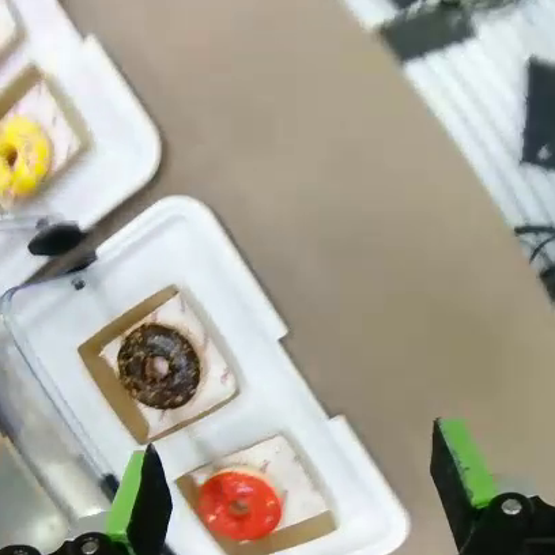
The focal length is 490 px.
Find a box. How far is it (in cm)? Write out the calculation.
Position in the image: (169, 308)
Edges: (108, 401), (216, 332)
Size in the image = sqrt((216 - 108)^2 + (401 - 332)^2) = 128 px
Physical size ≈ 13.4 cm
Depth = focal length * physical size / size in the image = 490 * 13.4 / 128 = 51.3 cm
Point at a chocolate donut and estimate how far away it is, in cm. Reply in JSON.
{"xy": [154, 376], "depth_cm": 48.0}
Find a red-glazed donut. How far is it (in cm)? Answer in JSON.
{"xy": [240, 505], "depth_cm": 48.3}
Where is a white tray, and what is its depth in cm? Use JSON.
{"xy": [121, 158], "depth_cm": 46.3}
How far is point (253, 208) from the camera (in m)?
0.475
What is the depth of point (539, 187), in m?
0.572
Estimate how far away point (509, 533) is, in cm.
8.1
